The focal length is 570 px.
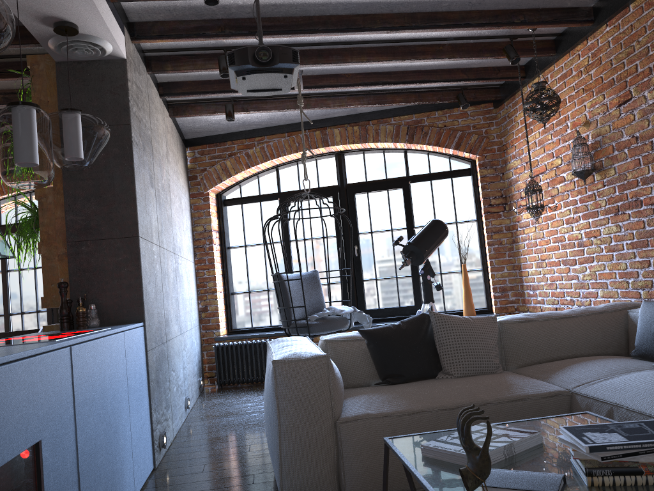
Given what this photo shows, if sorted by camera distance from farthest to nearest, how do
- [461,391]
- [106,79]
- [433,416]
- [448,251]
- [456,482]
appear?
1. [448,251]
2. [106,79]
3. [461,391]
4. [433,416]
5. [456,482]

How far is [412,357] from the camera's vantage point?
306cm

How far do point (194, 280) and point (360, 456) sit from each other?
12.8 ft

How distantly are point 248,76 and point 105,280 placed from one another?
1434 millimetres

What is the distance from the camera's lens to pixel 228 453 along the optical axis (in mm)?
3427

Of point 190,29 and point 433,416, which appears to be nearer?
point 433,416

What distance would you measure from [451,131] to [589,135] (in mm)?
1739

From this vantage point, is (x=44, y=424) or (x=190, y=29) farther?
(x=190, y=29)

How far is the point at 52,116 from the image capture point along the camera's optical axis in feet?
8.96

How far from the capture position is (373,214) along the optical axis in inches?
1731

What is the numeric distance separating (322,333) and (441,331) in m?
1.48

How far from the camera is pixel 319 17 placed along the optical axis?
3.74 metres

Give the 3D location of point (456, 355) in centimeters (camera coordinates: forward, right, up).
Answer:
(303, 69, -57)

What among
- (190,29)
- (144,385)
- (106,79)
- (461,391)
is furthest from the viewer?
(190,29)

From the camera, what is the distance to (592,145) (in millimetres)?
4191

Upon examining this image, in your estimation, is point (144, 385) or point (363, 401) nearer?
point (363, 401)

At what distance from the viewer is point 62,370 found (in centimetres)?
192

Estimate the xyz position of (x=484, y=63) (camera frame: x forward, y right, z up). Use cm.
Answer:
(488, 136, 160)

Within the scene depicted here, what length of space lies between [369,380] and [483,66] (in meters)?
3.12

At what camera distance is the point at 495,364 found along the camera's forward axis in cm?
309

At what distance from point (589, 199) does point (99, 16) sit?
139 inches

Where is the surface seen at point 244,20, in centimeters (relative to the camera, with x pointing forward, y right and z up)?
(367, -54, 148)

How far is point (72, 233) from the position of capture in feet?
10.7
